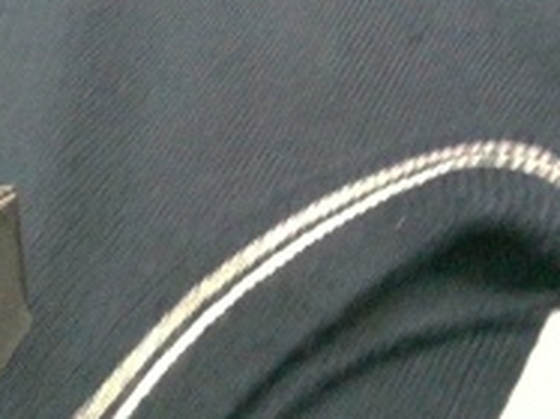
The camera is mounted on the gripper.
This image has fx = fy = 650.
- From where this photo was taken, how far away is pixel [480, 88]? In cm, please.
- 14.8 cm.
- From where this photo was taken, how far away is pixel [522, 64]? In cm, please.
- 15.1 cm.
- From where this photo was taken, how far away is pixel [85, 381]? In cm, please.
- 12.0 cm.
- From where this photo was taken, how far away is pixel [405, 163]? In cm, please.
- 13.8 cm.
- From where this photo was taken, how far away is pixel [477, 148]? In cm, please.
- 13.9 cm.
